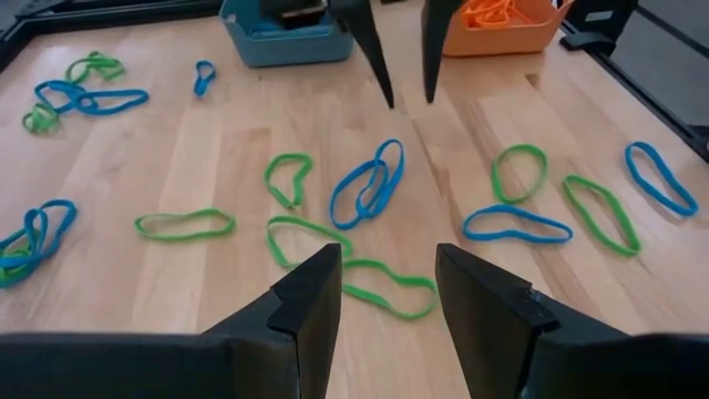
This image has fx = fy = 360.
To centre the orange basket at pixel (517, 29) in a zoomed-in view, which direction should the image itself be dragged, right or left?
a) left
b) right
a) left
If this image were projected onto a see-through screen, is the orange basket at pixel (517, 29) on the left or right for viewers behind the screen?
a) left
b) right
a) left
